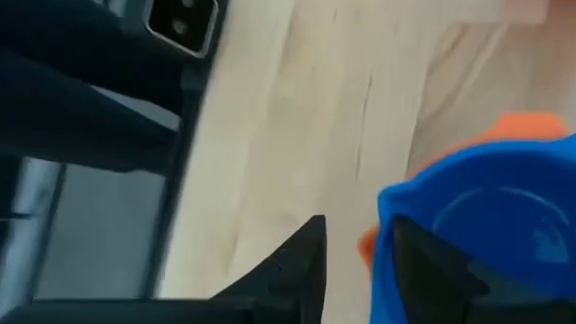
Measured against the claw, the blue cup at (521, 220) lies right.
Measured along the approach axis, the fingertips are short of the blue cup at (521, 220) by 1.5 centimeters.
